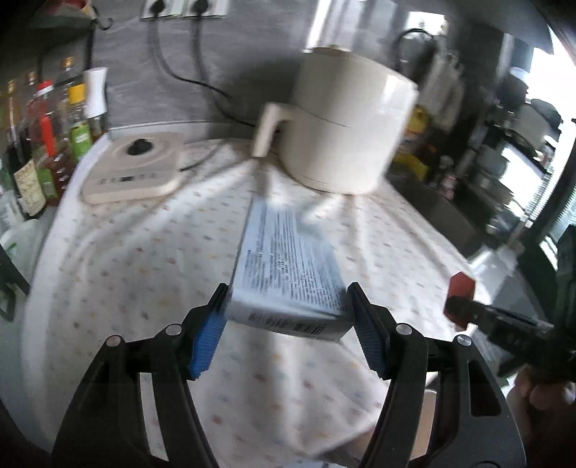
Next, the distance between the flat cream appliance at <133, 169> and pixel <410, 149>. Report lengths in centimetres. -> 77.2cm
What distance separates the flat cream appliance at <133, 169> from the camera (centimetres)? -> 29.0cm
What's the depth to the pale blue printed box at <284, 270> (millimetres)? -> 109mm
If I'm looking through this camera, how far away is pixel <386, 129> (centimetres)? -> 32.4cm
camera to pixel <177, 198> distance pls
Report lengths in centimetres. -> 29.0cm
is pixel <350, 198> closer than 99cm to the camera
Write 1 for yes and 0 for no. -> 1
